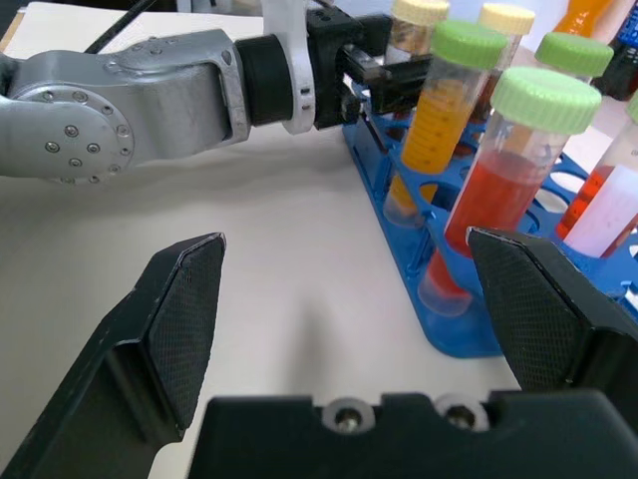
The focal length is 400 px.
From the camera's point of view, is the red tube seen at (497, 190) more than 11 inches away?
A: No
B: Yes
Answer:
A
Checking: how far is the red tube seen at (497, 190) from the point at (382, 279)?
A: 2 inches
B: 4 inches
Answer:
B
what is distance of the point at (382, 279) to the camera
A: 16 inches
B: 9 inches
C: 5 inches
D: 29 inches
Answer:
B
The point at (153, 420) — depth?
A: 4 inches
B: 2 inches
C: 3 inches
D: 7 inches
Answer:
C
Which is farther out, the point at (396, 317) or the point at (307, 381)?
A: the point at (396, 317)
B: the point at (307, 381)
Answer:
A
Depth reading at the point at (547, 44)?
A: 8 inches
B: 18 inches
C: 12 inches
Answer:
A
